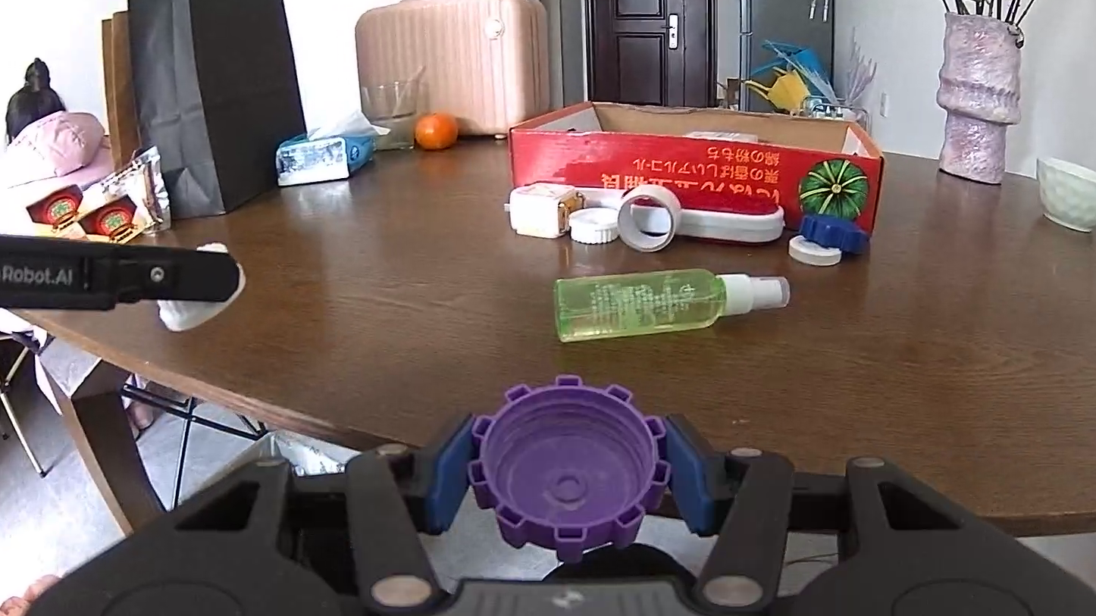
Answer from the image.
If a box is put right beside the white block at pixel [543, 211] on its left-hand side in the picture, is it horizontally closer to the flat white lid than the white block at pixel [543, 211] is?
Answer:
no
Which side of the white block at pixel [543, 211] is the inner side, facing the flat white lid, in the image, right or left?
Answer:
right
